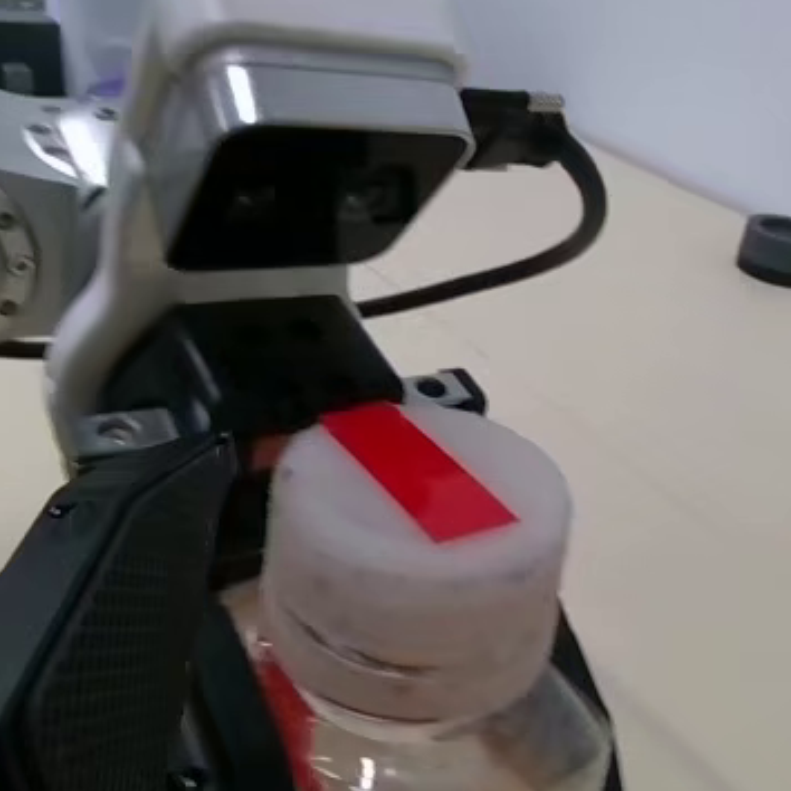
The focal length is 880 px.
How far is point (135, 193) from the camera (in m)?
0.145
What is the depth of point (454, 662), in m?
0.106
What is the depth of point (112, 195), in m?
0.155
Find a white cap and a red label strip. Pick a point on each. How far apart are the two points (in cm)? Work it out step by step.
White cap: at (401, 622), depth ≈ 10.2 cm
Red label strip: at (445, 499), depth ≈ 11.2 cm
Gap across the image ≈ 1.4 cm
Depth gap = 11.2 - 10.2 = 1.0 cm
Total distance = √(gap across the image² + depth gap²) = √(1.4² + 1.0²) = 1.7 cm
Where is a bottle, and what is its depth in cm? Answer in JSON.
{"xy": [425, 716], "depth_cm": 10.8}
